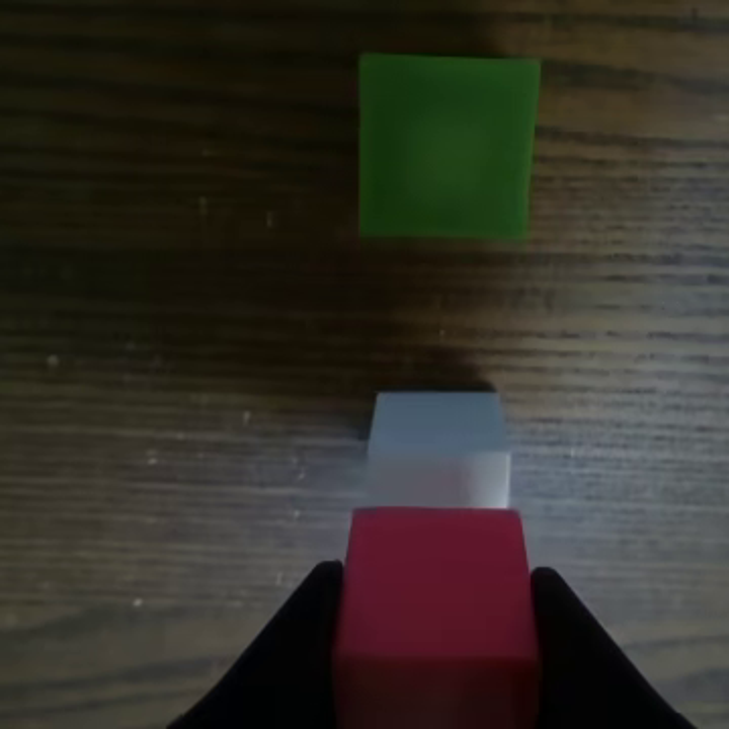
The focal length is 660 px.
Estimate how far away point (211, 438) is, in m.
0.14
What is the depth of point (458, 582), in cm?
8.6
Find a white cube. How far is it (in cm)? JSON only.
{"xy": [442, 452], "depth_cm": 11.1}
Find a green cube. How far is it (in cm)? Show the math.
Position in the image: (448, 146)
Endpoints: (443, 238), (450, 56)
Span in the image = √((450 - 443)² + (238 - 56)²) = 182 px
Physical span ≈ 2.6 cm
Depth = focal length × physical span / span in the image = 660 × 2.6 / 182 = 9.4 cm
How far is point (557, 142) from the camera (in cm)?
12.1
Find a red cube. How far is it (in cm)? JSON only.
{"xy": [434, 632], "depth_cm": 7.9}
